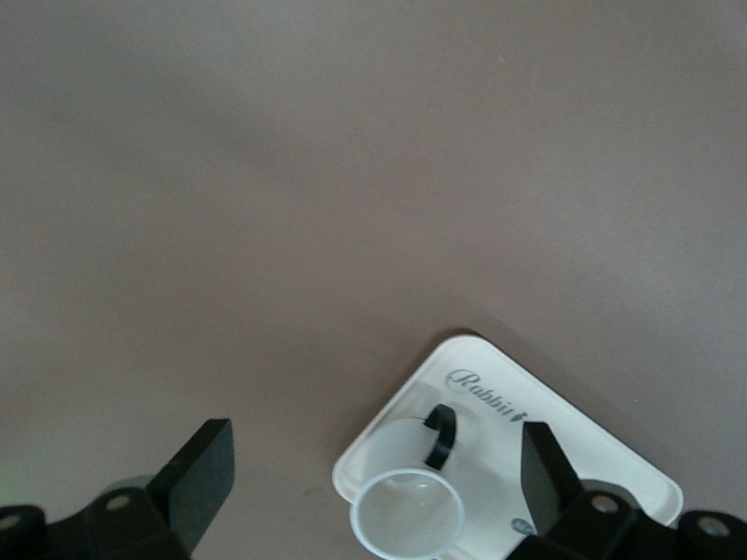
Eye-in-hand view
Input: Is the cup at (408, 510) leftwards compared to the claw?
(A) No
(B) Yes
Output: A
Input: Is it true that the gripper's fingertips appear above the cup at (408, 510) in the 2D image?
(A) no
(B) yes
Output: B
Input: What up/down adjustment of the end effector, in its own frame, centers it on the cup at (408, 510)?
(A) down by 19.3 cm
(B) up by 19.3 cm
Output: A
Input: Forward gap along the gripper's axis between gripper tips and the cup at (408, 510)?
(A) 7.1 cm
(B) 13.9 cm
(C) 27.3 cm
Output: C
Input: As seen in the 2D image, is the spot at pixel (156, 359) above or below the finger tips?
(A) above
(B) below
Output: A
